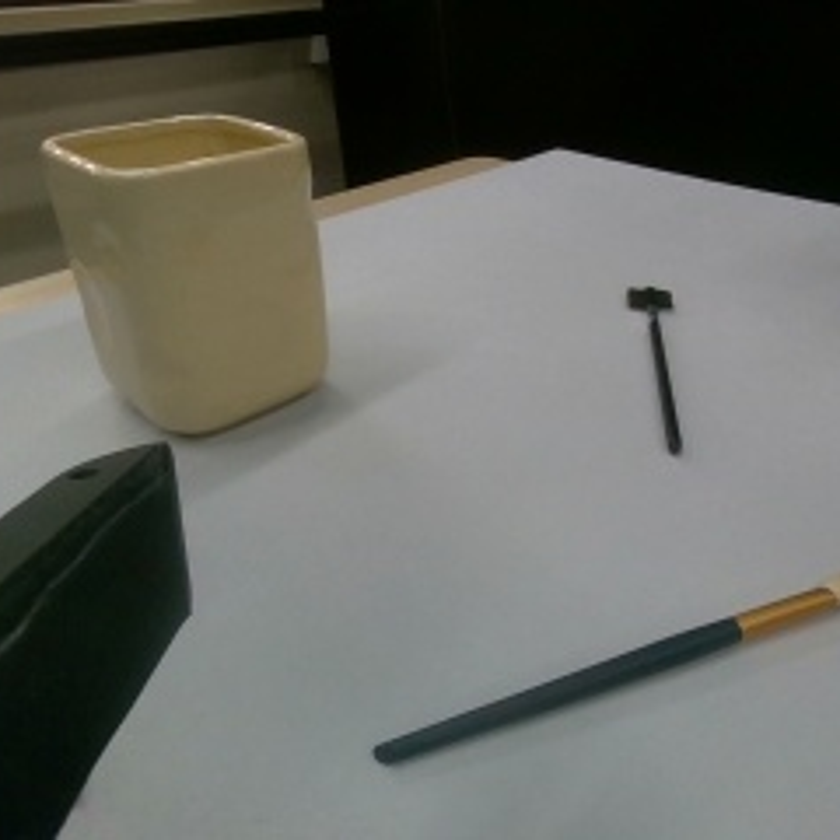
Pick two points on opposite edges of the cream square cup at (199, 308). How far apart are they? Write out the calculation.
Real size ~ 13.8 cm
Opposite edges: (168, 115), (220, 429)
Size in the image = sqrt((220 - 168)**2 + (429 - 115)**2) = 318 px
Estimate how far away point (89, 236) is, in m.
0.275
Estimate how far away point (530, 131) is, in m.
1.406
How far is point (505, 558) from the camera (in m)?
0.256
